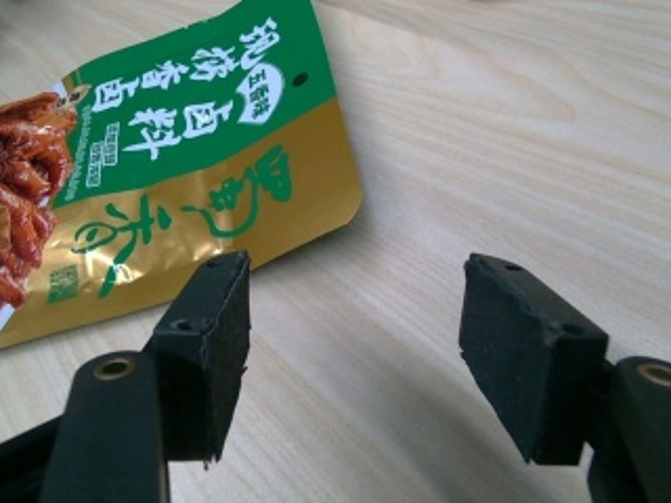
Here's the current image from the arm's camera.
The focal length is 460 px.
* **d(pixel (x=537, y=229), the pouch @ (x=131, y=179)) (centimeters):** 16.2
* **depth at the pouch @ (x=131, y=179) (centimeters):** 19.4
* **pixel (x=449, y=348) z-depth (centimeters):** 13.7
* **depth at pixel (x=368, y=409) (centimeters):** 13.4
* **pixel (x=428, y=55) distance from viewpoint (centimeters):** 19.9
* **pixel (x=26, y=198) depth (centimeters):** 20.0
